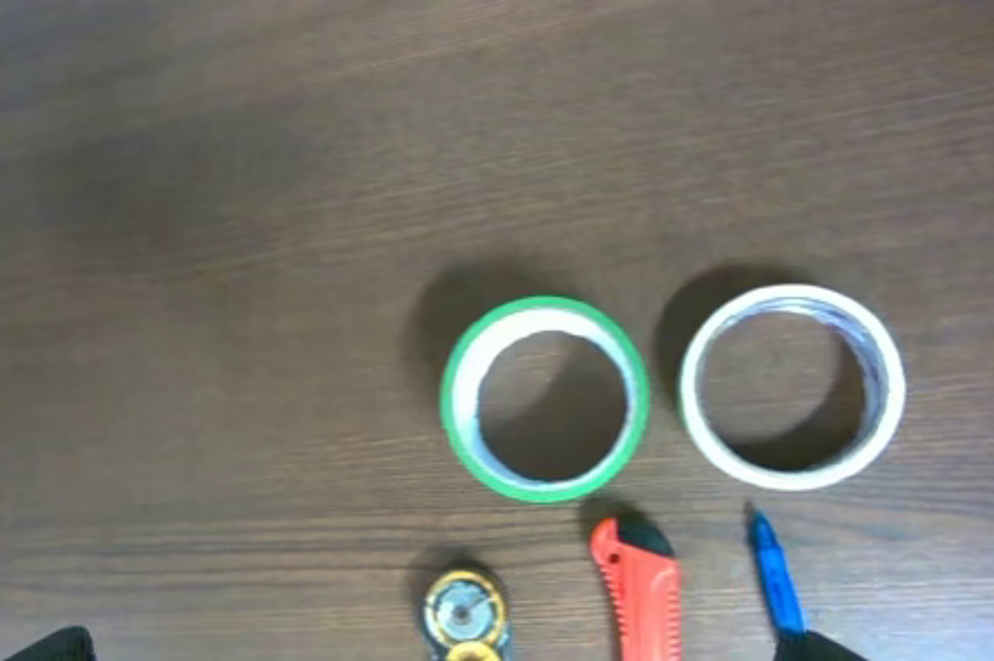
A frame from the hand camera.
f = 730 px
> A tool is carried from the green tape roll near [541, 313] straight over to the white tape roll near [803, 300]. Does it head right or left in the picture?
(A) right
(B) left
A
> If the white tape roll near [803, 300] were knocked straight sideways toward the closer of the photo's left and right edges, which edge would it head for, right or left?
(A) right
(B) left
A
